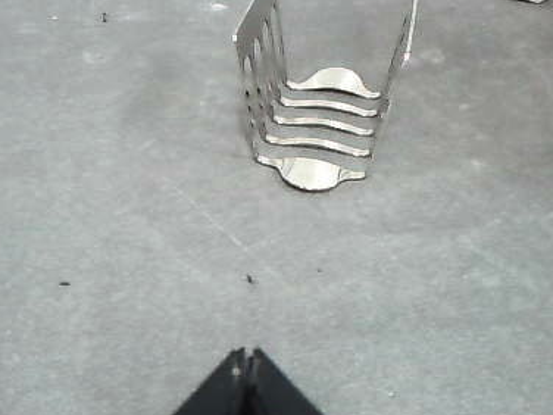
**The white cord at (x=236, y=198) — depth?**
white cord not found

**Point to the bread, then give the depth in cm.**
not in the image

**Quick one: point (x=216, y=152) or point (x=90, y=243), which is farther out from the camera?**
point (x=216, y=152)

